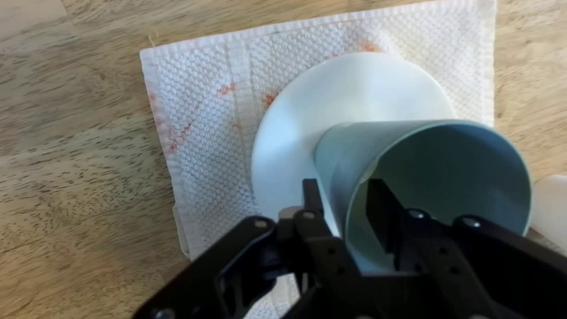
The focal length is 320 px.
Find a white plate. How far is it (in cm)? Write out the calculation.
Location: (365, 87)
Edges: (251, 168), (423, 70)
Size in pixels = √((423 − 251)² + (168 − 70)²) = 198 px
Real size ≈ 15.5 cm
Depth = focal length × real size ÷ size in pixels = 320 × 15.5 ÷ 198 = 25.1 cm
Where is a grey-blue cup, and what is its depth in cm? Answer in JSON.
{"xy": [449, 166], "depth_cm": 19.3}
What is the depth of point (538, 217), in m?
0.303
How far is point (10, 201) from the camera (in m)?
0.247
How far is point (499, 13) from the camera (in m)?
0.265
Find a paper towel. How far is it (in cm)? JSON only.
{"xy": [217, 75], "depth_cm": 24.2}
